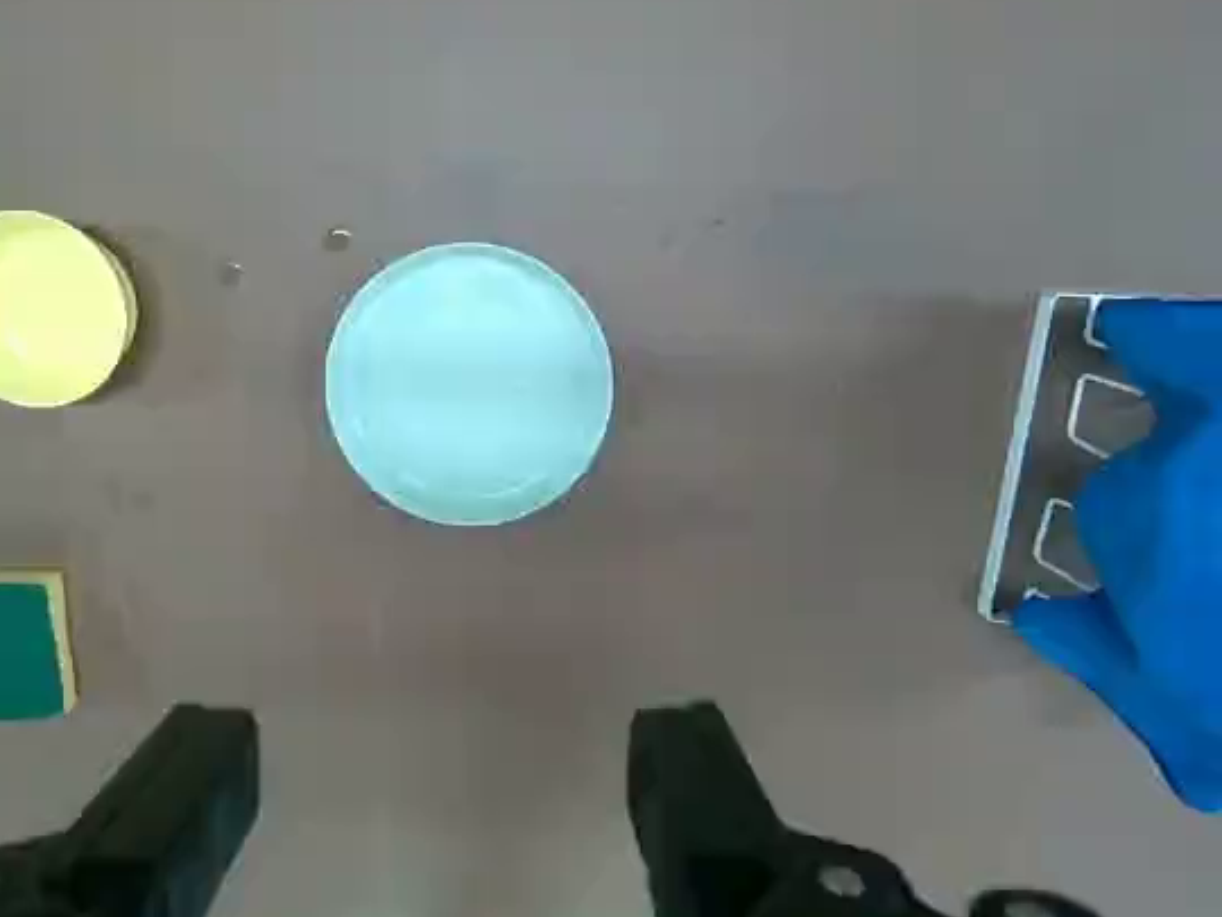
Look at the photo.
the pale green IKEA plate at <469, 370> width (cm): 18.3
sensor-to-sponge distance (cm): 59.1
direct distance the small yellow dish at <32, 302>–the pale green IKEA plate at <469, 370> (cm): 28.4
